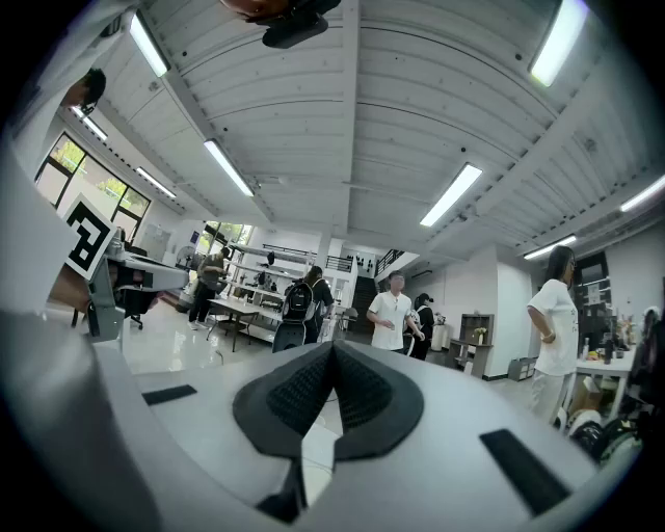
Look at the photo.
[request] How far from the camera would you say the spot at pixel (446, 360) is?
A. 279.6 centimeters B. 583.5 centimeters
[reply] A
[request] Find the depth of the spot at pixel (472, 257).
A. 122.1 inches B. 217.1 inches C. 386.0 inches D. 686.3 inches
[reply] A
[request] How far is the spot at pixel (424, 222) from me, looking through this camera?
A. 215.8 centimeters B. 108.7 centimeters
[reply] A
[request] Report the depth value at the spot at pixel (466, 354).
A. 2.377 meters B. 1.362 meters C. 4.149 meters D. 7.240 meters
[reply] A
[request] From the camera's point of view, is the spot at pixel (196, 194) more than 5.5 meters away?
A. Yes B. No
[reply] B
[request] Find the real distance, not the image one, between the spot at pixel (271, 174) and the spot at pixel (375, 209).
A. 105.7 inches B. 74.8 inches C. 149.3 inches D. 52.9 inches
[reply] B
